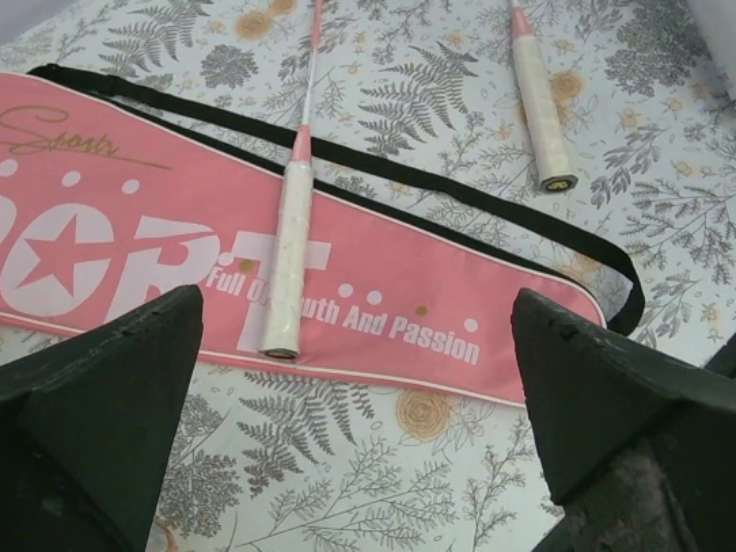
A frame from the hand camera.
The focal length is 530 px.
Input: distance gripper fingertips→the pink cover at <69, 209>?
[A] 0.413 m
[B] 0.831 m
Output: [A] 0.413 m
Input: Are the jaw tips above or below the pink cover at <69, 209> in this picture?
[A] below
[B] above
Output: [A] below
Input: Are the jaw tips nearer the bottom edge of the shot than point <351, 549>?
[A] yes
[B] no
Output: [B] no
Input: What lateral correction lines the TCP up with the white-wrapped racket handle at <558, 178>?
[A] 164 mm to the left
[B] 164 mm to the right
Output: [B] 164 mm to the right
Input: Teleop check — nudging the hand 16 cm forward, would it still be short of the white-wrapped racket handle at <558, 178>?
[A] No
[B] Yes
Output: [B] Yes
